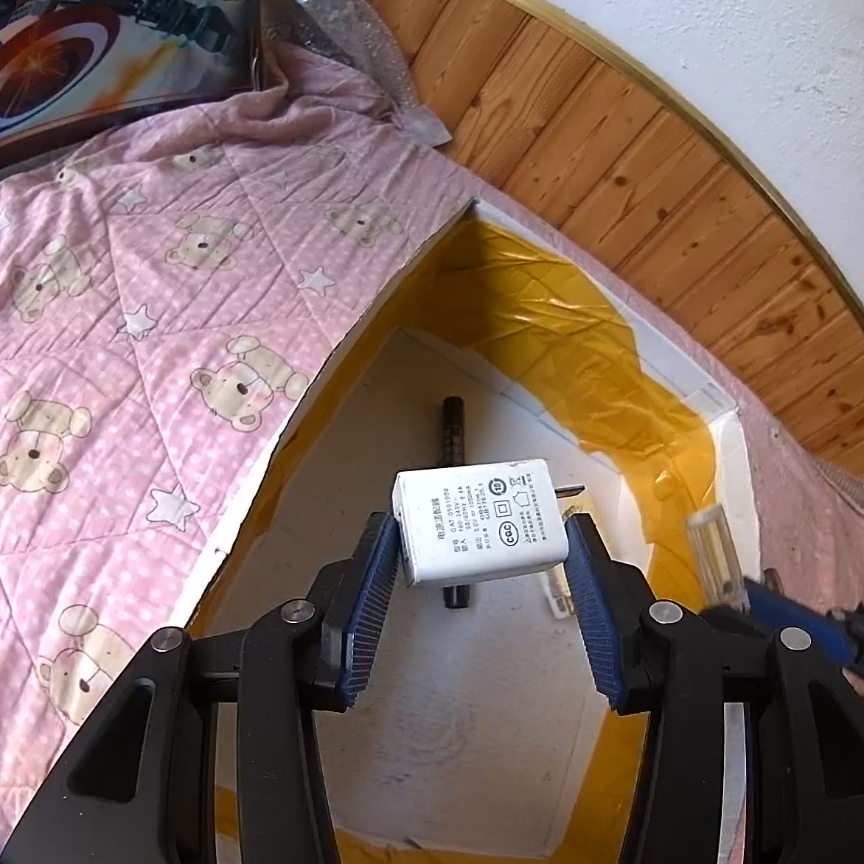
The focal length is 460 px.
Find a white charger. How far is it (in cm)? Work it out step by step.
Pixel: (480, 522)
Edges: (400, 531), (562, 516)
Span in pixels = sqrt((562 - 400)^2 + (531 - 516)^2) = 163 px
Real span: about 4.2 cm
Depth = focal length * real span / span in pixels = 460 * 4.2 / 163 = 11.9 cm
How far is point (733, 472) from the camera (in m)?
0.251
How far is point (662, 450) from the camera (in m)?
0.320
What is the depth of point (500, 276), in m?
0.263
